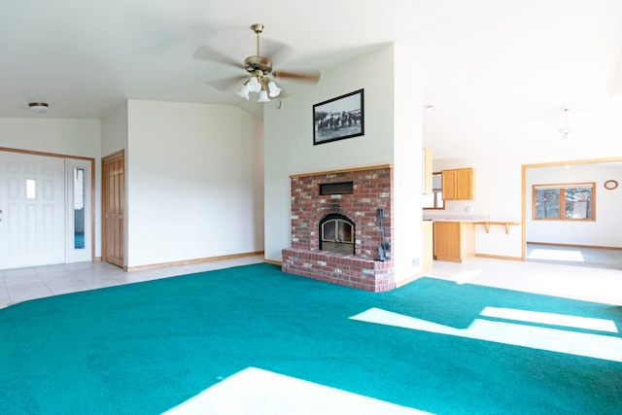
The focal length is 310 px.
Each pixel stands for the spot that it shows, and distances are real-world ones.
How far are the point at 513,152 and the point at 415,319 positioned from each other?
525cm

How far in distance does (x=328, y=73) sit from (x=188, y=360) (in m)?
4.07

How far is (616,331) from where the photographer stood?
2646 millimetres

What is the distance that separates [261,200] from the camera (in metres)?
7.11

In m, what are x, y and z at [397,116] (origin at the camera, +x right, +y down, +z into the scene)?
(1.10, -1.17, 4.02)

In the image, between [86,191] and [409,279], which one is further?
[86,191]

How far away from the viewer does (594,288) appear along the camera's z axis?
4078mm

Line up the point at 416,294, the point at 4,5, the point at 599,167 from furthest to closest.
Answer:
the point at 599,167 → the point at 416,294 → the point at 4,5

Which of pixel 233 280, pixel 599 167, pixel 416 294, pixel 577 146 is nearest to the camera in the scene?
pixel 416 294

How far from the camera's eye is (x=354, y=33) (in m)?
3.60

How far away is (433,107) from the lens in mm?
5371

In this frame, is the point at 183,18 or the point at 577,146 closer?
the point at 183,18

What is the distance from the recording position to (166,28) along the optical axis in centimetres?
319

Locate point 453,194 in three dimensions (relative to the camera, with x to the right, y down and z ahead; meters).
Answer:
(3.29, -0.29, 7.27)

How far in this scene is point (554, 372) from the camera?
199 cm

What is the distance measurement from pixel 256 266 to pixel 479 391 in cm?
414

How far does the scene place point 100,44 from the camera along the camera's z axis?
11.0 ft

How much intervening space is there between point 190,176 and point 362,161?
343 cm

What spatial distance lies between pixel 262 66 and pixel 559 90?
4.17m

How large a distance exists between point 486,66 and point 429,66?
695mm

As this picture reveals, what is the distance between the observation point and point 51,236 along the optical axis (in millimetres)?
5824

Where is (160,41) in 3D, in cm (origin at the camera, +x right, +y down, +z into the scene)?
(-164, -181, 343)

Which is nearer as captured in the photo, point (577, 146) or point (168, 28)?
point (168, 28)
